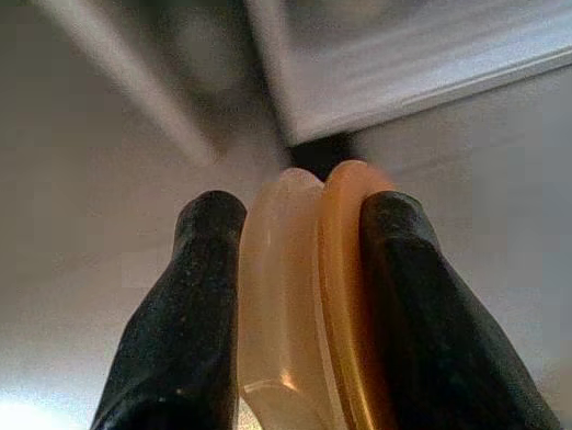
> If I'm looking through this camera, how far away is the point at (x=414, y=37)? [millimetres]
498 mm
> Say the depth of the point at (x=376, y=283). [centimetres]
7.3 cm
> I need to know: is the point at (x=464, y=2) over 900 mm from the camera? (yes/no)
No
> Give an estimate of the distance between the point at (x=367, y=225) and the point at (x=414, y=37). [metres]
0.476 m
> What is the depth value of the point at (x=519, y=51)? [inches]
21.5 in
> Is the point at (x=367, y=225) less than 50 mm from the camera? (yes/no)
No
